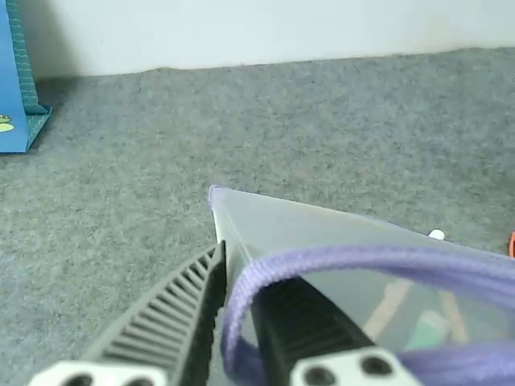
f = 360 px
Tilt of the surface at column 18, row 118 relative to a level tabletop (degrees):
57°
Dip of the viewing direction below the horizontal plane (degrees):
52°
